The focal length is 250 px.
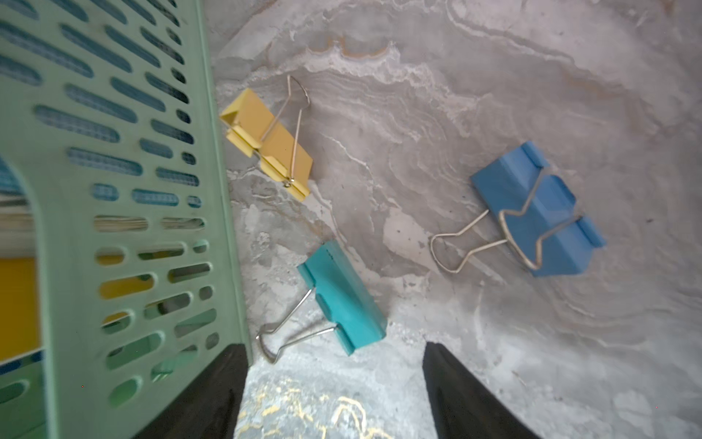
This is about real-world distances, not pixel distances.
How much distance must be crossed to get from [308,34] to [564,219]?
16.1 centimetres

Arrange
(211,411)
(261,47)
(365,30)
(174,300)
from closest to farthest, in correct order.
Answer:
(211,411) < (174,300) < (365,30) < (261,47)

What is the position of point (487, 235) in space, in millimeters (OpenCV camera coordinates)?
(74, 9, 120)

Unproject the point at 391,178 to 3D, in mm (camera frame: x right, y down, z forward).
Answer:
(30, -19, 134)

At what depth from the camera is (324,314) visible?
5.07 inches

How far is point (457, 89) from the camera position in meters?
0.126

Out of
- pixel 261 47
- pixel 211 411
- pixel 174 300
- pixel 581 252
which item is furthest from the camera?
pixel 261 47

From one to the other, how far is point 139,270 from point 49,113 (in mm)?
61

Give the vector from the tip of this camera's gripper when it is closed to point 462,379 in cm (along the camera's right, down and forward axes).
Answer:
(3.7, -0.5, -2.1)

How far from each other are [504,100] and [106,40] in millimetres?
187

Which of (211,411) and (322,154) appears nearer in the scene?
(211,411)

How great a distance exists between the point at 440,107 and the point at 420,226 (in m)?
0.059

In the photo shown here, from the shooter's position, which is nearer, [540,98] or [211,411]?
[211,411]

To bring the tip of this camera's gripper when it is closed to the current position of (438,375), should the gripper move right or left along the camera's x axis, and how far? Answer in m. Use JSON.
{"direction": "right", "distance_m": 0.036}

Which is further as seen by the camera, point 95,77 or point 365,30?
point 365,30

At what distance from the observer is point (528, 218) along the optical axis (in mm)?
103

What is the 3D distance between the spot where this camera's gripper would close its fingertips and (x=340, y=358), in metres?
0.050

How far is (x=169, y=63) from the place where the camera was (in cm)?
14.1

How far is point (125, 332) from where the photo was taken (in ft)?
0.316

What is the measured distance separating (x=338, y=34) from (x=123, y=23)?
0.358ft

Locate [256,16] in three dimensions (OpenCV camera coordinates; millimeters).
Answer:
(-53, -124, 164)

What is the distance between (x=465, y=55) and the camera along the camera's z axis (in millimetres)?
125

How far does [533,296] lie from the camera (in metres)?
0.113

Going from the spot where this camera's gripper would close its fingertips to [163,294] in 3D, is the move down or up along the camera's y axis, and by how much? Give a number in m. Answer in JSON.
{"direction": "up", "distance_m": 0.017}

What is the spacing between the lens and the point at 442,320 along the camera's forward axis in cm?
12.4

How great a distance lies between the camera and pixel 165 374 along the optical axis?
10.7 centimetres

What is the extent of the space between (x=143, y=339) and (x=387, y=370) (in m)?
0.115
